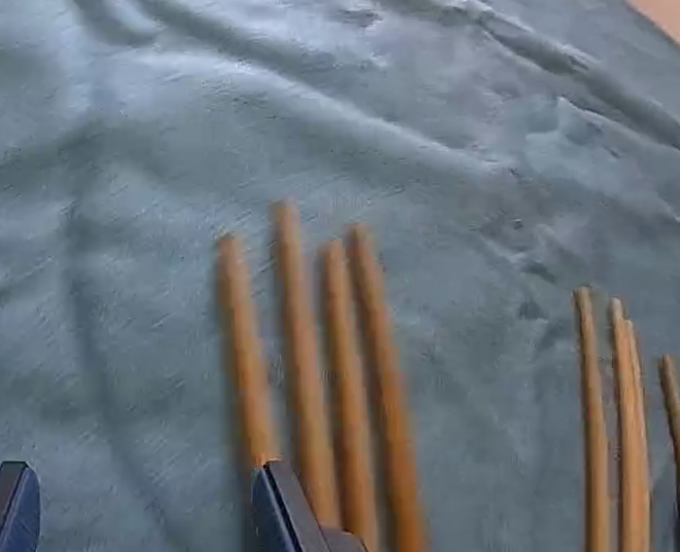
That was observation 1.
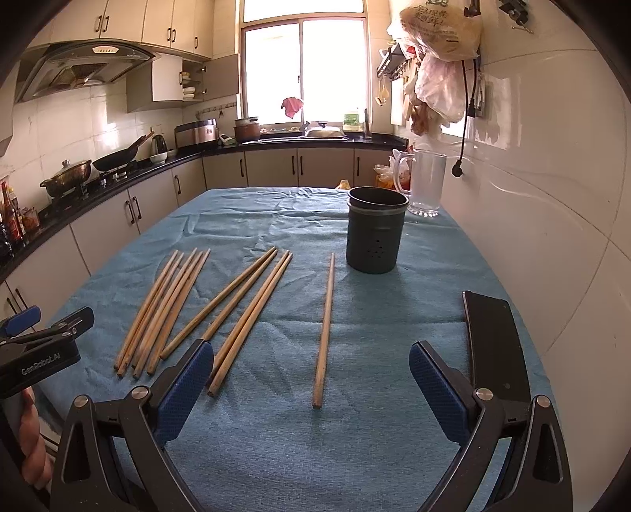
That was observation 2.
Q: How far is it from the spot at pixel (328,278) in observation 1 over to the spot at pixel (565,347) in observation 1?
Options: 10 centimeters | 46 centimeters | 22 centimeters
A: 10 centimeters
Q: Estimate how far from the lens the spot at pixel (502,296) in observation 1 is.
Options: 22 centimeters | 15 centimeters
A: 22 centimeters
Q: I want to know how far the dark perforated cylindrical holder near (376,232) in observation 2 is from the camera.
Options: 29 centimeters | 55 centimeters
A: 29 centimeters
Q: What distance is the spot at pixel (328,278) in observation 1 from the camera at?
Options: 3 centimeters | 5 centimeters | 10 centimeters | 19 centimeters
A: 19 centimeters
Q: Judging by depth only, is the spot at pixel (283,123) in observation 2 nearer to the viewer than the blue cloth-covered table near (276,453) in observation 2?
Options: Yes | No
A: No
